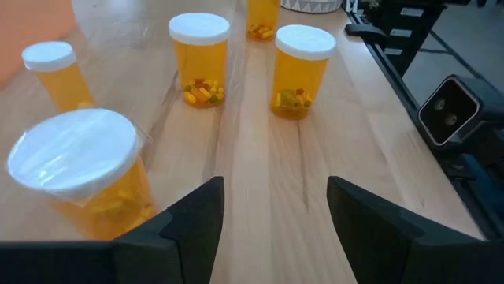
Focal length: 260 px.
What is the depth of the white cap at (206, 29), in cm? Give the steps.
True size: about 4.3 cm
Edges: (169, 29), (229, 29)
Size in pixels = 229 - 169 = 60 px
Distance from the camera = focal length * true size / size in pixels = 260 * 4.3 / 60 = 18.6 cm
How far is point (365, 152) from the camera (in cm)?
20.2
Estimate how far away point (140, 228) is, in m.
0.06
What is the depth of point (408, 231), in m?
0.06
